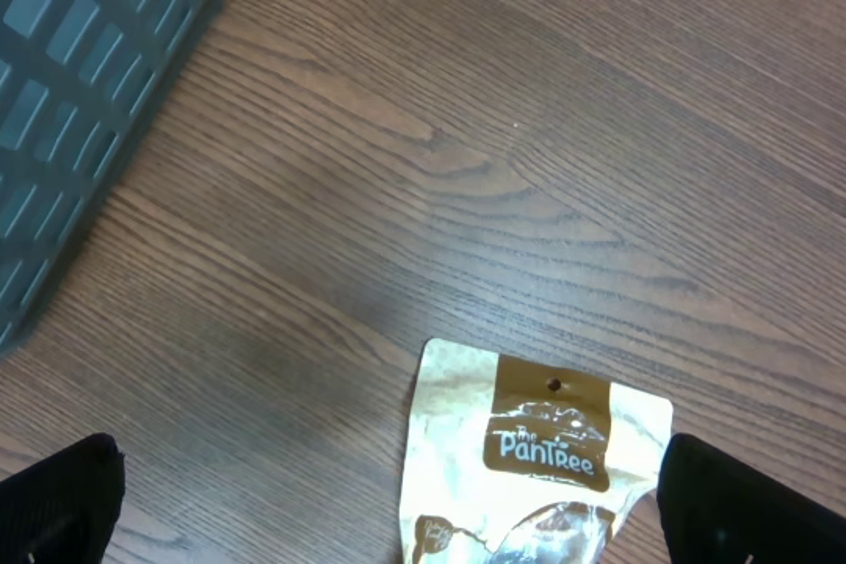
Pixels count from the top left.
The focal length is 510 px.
Input: Work out how far left or right the beige Pantree pouch is from the claw.
Output: right: 0.088 metres
Input: Question for the scene: gripper goes 0.099 metres ahead in its facing direction — is the beige Pantree pouch still beyond it? (Y/N)
Output: Y
